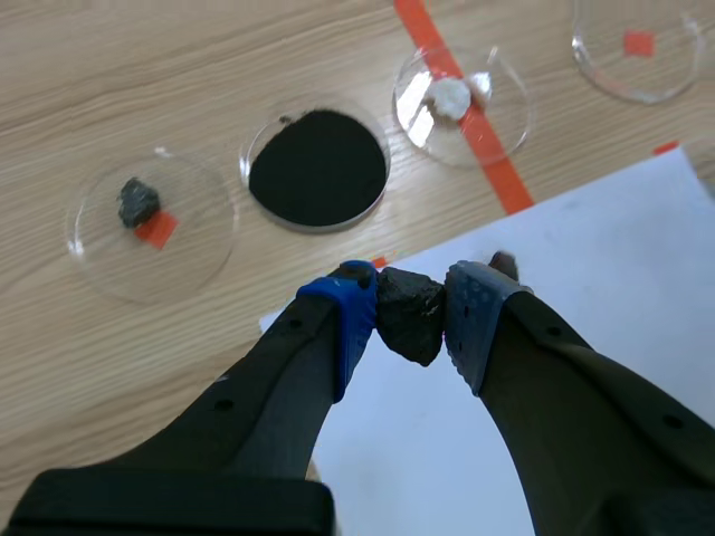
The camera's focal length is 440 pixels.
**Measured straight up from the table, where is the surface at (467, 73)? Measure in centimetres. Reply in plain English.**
The surface at (467, 73) is 0.0 centimeters above the table.

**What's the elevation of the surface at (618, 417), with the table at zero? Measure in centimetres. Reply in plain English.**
Relative to the table, the height of the surface at (618, 417) is 17.3 centimeters.

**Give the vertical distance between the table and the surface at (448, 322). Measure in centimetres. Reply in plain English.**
Measured up from the table, the surface at (448, 322) is at 10.7 centimeters.

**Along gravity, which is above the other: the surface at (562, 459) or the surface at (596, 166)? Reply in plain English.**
The one that's higher is the surface at (562, 459).

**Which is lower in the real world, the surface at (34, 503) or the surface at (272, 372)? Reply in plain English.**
Of the surface at (34, 503) and the surface at (272, 372), the surface at (272, 372) is lower.

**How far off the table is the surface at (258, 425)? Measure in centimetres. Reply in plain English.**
Measured up from the table, the surface at (258, 425) is at 16.7 centimeters.

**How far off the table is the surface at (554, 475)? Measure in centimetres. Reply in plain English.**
Measured up from the table, the surface at (554, 475) is at 15.0 centimeters.

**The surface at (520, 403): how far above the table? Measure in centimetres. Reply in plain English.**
Relative to the table, the height of the surface at (520, 403) is 14.1 centimeters.

